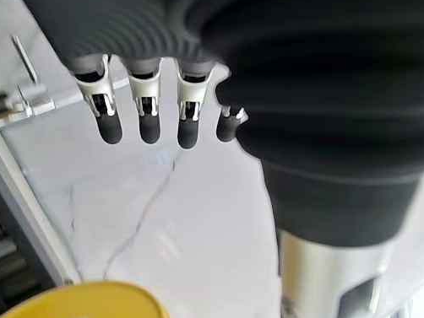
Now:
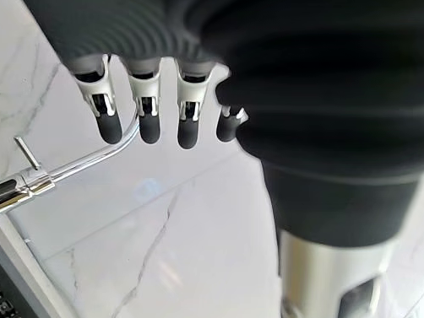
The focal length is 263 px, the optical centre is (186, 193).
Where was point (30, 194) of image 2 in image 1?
[27, 113]
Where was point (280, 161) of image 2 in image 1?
on the gripper
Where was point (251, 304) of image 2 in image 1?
[247, 271]
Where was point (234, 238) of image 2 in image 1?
[240, 203]
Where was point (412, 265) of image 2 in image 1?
[414, 257]
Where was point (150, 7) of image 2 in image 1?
on the gripper
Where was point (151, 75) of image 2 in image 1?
on the gripper
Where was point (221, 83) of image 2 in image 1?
on the gripper
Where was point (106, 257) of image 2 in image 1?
[107, 203]
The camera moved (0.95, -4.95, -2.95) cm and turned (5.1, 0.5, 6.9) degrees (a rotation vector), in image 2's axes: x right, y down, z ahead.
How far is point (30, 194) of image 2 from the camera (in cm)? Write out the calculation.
Match in image 1: (27, 113)
Lens distortion: small
Corrected for the turn = (27, 113) rotated by (-5.1, -0.5, -6.9) degrees = (20, 157)
Parallax in y = 157 - 194 = -37 px
Pixels from centre = 157 - 193 = -36 px
Depth = (focal length × move down - pixels from centre × move ahead) / parallax = (263 × (-4.95) - (-36) × (-2.95)) / (-37) = (-1301.85 - 106.2) / (-37) = -1408.05 / (-37) = 38.1 cm
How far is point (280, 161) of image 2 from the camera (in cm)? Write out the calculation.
Match in image 1: it moves with the camera, so can't triangulate
Depth ≈ 6.2 cm
